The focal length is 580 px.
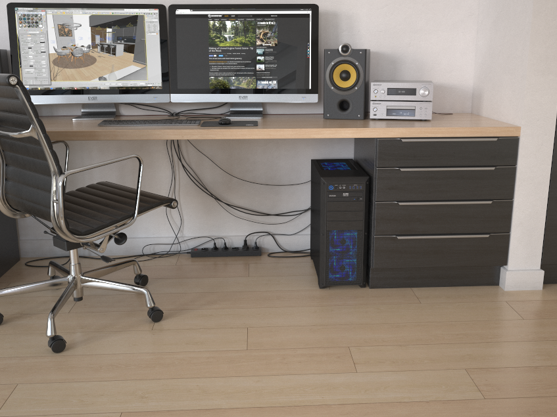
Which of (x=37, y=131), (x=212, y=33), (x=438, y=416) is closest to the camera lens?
(x=438, y=416)

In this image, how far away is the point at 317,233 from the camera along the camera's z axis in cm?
272

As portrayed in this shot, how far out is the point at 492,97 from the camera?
2765 mm

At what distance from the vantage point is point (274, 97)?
2.81 metres

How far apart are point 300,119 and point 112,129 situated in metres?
0.87

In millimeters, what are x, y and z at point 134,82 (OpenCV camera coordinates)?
(-690, -605, 2796)

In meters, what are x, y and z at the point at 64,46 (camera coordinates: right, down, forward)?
(-1.00, -0.76, 2.73)

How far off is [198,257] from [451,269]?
1300 mm

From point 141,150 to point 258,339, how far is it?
1297mm

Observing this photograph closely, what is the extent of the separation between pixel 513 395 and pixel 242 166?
5.72 feet

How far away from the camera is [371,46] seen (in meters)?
2.94

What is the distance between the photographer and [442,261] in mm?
2623

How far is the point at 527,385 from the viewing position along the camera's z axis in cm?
191

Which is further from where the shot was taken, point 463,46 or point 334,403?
point 463,46

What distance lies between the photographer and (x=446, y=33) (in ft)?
9.65

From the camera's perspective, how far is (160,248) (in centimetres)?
316

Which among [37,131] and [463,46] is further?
[463,46]

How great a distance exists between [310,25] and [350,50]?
0.79 ft

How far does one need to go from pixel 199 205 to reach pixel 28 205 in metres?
1.03

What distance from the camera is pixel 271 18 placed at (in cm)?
275

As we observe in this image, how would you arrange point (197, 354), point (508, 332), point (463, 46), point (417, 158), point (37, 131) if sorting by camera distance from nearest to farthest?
point (37, 131) → point (197, 354) → point (508, 332) → point (417, 158) → point (463, 46)

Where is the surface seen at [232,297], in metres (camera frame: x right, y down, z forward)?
(-0.20, 0.40, 2.61)

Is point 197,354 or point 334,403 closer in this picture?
point 334,403
